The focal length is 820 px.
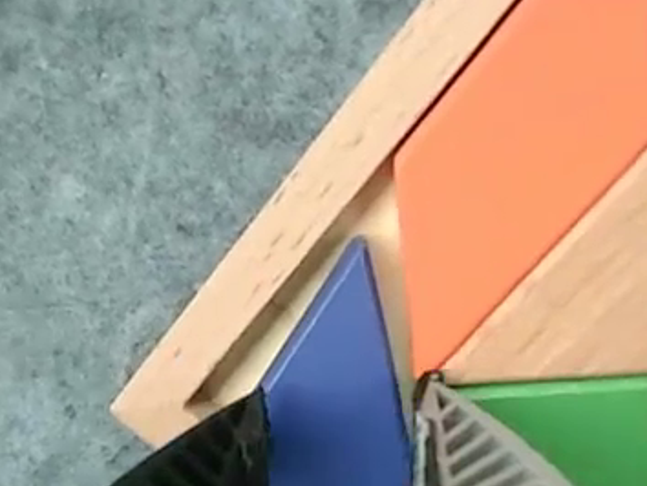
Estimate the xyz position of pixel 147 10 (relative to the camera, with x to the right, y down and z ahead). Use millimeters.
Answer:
(-27, -35, 127)

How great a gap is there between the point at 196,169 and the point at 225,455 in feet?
0.151

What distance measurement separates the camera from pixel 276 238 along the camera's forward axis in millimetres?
123

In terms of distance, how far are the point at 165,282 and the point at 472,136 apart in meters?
0.056

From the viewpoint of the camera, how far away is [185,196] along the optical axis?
0.133 meters

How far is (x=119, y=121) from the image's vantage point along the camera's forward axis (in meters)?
0.131

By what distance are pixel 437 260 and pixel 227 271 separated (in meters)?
0.032

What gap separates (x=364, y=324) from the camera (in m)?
0.123

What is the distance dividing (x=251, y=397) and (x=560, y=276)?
0.048 metres

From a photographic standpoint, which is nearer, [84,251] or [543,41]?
[543,41]

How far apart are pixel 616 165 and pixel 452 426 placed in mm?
42

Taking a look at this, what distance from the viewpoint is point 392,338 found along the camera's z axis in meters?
0.127

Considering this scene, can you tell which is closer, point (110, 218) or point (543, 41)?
point (543, 41)

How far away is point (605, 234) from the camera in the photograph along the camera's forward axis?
0.116 m

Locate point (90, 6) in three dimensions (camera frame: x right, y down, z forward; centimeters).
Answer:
(-3.5, -3.6, 12.7)

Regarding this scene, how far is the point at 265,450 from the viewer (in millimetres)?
118

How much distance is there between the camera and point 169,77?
12.9cm

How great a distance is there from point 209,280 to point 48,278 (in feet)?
0.104

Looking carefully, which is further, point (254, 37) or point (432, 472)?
point (254, 37)

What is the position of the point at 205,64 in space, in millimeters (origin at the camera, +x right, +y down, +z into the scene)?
(-18, -27, 128)

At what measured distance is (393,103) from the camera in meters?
0.116
